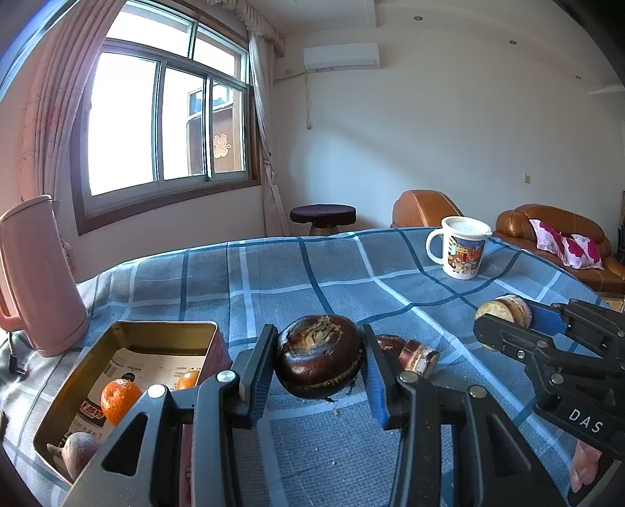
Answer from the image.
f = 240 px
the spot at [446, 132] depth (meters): 1.9
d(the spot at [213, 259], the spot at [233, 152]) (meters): 2.1
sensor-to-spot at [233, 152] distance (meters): 2.0
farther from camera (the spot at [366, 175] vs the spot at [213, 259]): spot at [366, 175]
